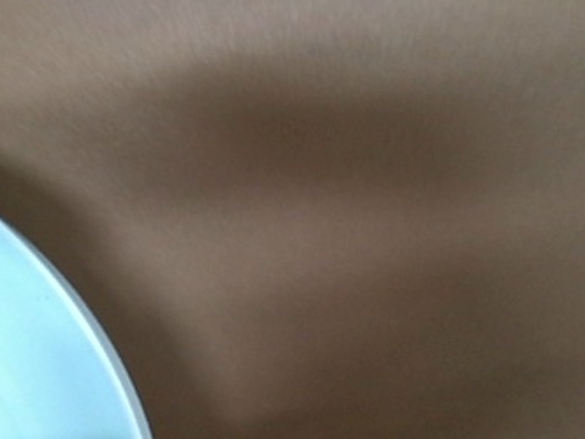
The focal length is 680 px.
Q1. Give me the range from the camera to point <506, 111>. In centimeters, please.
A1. Around 14.8 cm

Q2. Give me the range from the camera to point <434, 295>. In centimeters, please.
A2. Around 15.5 cm

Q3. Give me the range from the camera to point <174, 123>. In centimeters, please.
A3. Around 15.0 cm

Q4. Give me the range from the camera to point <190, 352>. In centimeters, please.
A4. Around 15.9 cm

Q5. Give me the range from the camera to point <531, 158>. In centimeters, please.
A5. Around 15.0 cm

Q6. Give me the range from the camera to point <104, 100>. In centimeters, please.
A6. Around 14.9 cm

